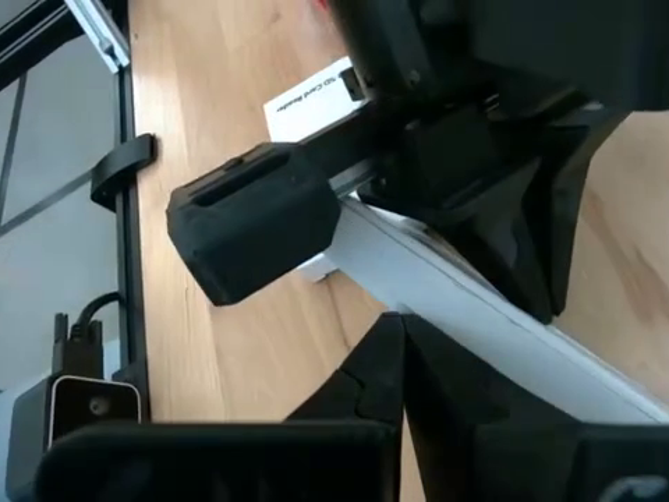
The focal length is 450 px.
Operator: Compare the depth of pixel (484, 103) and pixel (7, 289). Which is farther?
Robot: pixel (7, 289)
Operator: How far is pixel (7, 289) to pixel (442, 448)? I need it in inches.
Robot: about 76.0 inches
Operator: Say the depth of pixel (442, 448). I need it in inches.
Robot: about 2.8 inches
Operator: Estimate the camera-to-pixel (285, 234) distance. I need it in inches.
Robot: about 4.1 inches
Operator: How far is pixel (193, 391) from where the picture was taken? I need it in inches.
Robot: about 9.7 inches
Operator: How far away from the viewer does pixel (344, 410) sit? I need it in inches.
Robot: about 2.4 inches
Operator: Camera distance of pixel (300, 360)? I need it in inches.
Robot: about 9.0 inches
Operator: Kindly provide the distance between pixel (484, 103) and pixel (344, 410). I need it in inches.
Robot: about 3.6 inches
